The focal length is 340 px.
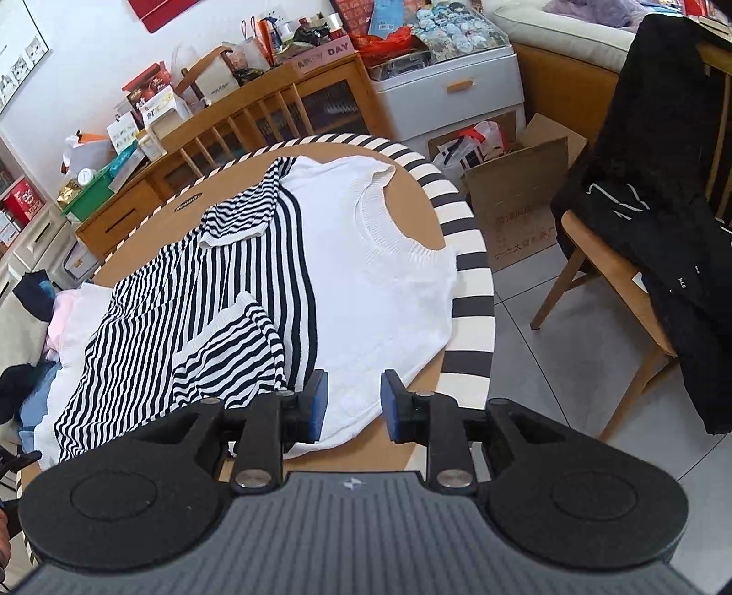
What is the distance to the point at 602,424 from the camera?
0.71 meters

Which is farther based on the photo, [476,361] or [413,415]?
[476,361]

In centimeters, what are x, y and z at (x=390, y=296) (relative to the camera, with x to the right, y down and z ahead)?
(2.6, 0.0, 24.2)

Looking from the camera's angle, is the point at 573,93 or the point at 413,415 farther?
the point at 573,93

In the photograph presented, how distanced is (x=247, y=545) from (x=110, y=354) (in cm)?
44.2

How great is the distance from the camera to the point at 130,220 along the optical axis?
40.12 inches

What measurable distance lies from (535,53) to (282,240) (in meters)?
1.12

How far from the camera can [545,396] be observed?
83.1cm

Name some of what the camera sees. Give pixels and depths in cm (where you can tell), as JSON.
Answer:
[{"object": "chair", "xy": [619, 273], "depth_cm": 50.7}, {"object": "black jacket", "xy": [663, 192]}]

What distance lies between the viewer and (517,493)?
0.05 meters

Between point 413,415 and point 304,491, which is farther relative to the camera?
point 413,415

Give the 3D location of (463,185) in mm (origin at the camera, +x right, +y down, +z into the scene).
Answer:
(354, -360, 1021)

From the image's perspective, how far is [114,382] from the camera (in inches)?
12.59

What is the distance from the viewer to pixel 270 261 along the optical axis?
13.46 inches

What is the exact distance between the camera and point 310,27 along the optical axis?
0.73m

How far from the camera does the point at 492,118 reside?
1045mm

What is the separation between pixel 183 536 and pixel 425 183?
0.34 m

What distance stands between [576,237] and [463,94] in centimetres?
68.3
